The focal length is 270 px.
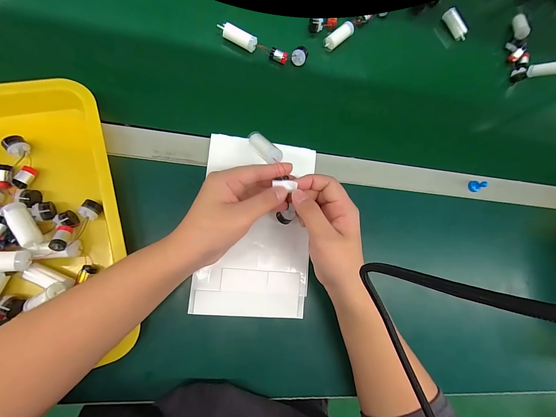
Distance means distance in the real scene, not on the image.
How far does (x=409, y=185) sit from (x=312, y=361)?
0.303 meters

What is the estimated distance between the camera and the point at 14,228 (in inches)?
11.19

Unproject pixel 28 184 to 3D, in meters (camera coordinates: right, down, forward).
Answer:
(-0.293, -0.029, 0.315)

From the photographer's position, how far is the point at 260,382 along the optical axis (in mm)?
337

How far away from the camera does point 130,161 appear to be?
349mm

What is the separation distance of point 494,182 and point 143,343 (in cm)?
58.6

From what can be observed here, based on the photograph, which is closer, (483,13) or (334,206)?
(334,206)

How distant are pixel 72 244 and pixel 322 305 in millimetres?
313

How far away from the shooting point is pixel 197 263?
0.271 m

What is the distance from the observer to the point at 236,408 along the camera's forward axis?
0.305 metres

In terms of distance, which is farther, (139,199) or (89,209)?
(139,199)

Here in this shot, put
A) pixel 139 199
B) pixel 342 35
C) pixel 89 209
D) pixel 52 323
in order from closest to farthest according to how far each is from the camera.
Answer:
pixel 52 323
pixel 89 209
pixel 139 199
pixel 342 35

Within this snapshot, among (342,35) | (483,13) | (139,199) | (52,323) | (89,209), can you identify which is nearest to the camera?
(52,323)

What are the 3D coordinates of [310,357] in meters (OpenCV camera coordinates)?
(0.042, 0.194, 0.348)

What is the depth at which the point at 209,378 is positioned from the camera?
33.0 centimetres

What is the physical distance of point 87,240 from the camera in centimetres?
32.7

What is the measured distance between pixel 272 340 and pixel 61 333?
22.9 centimetres

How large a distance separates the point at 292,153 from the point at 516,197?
0.369 metres

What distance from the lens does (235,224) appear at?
0.273m

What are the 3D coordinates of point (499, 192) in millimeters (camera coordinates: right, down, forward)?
(365, -26, 440)

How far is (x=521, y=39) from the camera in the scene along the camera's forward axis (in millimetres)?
498

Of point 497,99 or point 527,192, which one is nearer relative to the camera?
point 527,192

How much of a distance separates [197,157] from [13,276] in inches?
9.72
